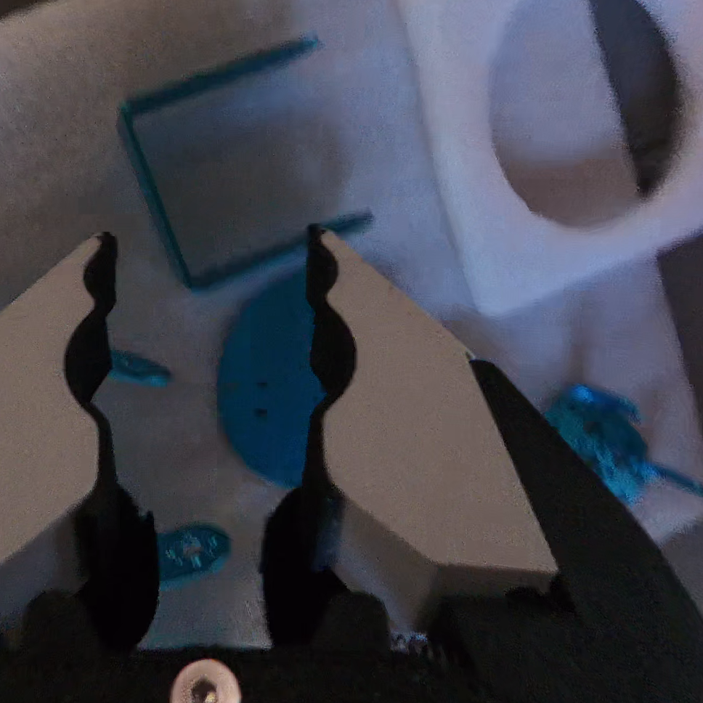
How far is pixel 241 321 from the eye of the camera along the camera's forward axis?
0.193m

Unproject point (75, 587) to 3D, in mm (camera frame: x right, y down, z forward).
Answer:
(-36, 30, 71)

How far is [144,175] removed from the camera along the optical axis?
0.519 ft

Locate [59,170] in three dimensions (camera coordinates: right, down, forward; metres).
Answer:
(-0.090, -0.055, 0.158)

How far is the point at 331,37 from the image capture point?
0.186m

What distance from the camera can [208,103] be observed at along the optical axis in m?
0.173

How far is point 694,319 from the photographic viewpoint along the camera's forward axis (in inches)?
11.19

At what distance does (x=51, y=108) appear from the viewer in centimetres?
15.3

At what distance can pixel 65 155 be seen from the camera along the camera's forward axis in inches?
6.22

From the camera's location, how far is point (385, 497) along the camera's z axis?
76 mm

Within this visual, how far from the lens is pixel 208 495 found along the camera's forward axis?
205mm
